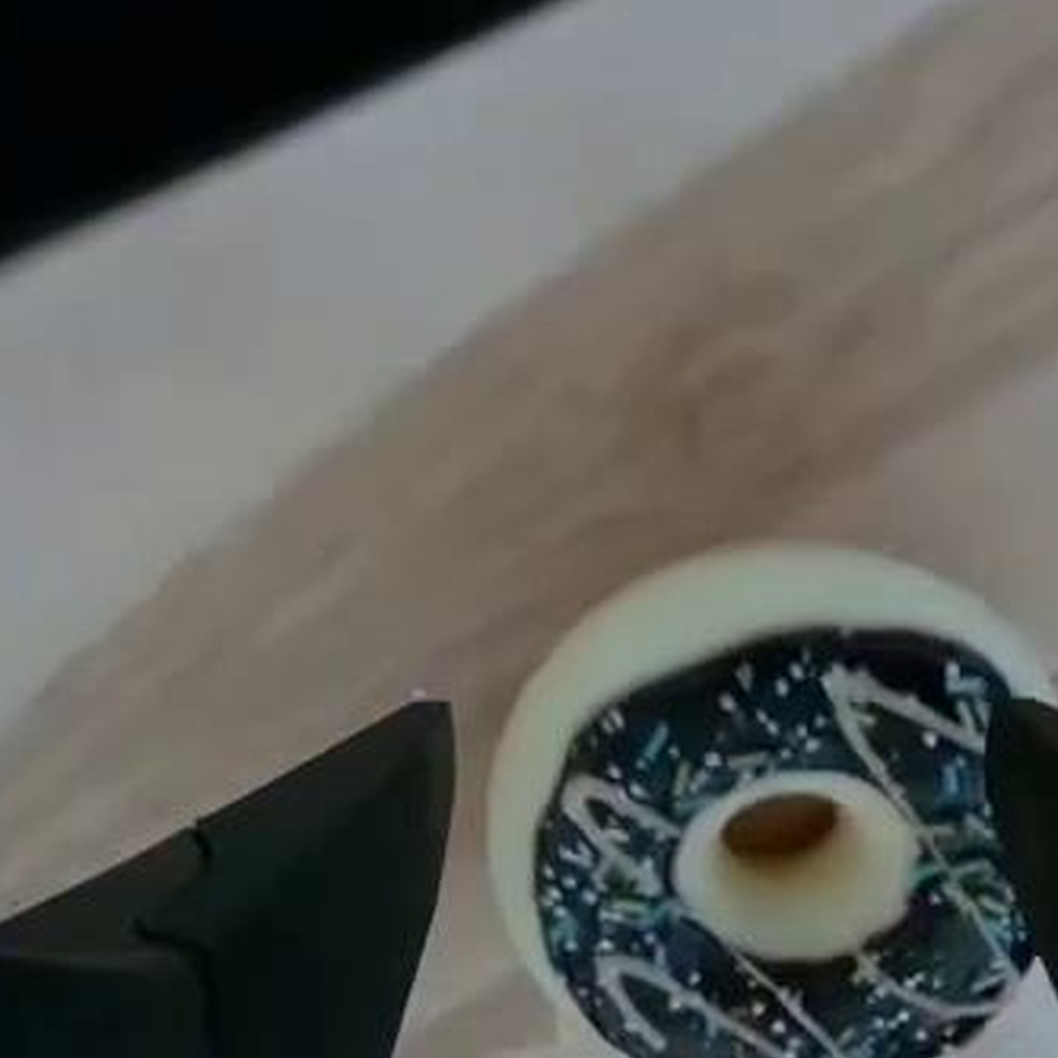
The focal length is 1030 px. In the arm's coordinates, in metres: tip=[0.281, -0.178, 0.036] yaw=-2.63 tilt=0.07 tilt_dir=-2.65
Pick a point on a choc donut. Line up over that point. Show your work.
Choc donut: at (779, 824)
Spot straight below the gripper: (712, 685)
Error right in the picture ≈ 0.011 m
Error up in the picture ≈ -0.026 m
Picture right, in the arm's axes = (cos(yaw), sin(yaw)) = (cos(-2.63), sin(-2.63)) = (-0.872, -0.490)
Picture up, in the arm's axes = (-sin(yaw), cos(yaw)) = (0.490, -0.872)
Move = error right × picture right + error up × picture up = 0.011 × (-0.872, -0.490) + (-0.026) × (0.490, -0.872) = (-0.022, 0.017) m
Goal = tip + move = (0.281, -0.178) + (-0.022, 0.017) = (0.259, -0.161) m
Length of the move = √((-0.022)² + 0.017²) = 0.028 m
Already lined up (within 0.02 m)? 0.028 ≥ 0.02, so no
